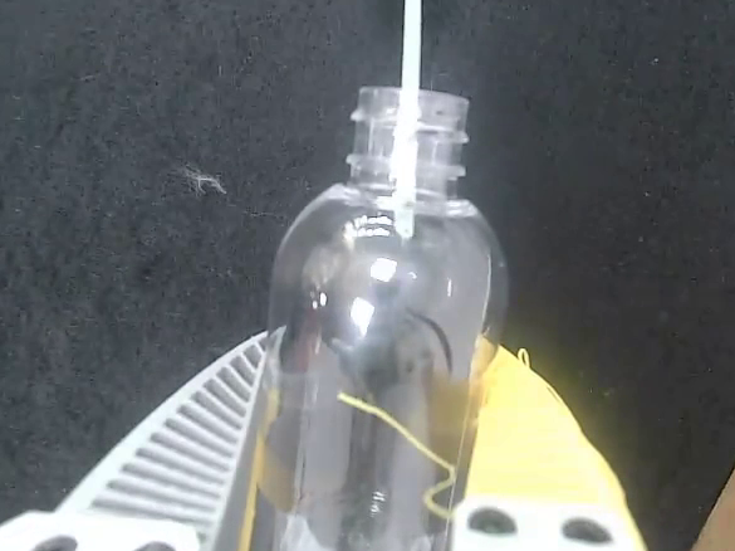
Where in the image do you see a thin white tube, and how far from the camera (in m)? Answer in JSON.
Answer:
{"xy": [411, 78], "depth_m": 0.173}

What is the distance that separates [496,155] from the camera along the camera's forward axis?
0.583 feet

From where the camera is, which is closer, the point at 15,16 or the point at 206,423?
the point at 206,423

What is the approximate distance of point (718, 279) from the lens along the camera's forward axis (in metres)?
0.187

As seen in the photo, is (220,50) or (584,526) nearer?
(584,526)

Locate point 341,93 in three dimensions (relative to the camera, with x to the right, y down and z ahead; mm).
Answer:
(-8, -55, 172)

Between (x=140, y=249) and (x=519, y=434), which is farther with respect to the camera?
(x=140, y=249)

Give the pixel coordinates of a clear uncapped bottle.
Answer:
(383,344)

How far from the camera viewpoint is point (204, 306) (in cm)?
17.4

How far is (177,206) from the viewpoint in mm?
173

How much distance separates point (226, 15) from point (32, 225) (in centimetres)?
8.6

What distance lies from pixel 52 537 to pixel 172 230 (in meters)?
0.115

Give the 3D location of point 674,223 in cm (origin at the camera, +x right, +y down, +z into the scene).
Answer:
(9.8, -1.7, 18.4)

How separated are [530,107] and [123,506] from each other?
0.153 metres

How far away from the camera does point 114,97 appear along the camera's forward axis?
0.168 m

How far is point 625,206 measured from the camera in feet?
0.598

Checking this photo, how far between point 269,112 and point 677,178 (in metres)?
0.130

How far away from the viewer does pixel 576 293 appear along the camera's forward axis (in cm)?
18.4

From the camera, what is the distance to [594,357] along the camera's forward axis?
18.6 centimetres
